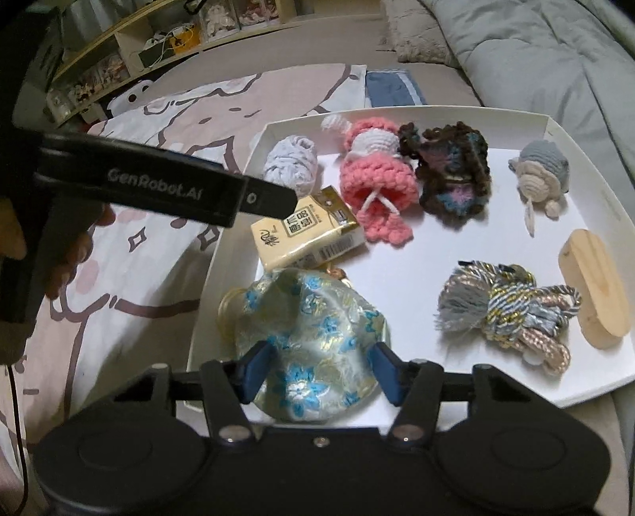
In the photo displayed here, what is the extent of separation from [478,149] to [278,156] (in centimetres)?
16.9

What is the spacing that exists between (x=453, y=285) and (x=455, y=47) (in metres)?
0.51

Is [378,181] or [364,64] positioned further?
[364,64]

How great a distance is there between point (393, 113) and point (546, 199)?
16.7cm

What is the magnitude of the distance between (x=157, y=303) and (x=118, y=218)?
17.2cm

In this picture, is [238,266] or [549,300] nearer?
[549,300]

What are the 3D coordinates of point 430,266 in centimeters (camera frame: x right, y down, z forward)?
(7.6, -0.6, 20.2)

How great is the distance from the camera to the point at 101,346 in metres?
0.21

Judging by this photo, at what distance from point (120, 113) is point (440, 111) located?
1.20 m

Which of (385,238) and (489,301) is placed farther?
(385,238)

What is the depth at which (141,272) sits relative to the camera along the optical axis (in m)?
0.25

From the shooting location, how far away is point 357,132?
9.48 inches

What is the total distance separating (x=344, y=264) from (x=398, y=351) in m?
0.07

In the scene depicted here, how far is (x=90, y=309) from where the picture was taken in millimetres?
234

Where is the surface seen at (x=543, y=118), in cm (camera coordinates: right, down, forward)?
(23.9, -17.1, 22.1)

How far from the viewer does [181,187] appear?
0.08m

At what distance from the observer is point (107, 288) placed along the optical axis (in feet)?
0.81

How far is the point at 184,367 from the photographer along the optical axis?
18.9 cm

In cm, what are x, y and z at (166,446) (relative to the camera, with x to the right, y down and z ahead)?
(-3.2, 3.5, 4.6)

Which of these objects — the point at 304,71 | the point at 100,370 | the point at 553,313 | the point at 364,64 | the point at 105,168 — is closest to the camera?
the point at 105,168

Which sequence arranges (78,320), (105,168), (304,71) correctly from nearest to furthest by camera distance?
(105,168) < (78,320) < (304,71)

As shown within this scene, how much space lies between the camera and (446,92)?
402mm

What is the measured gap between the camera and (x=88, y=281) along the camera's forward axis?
25.6 cm
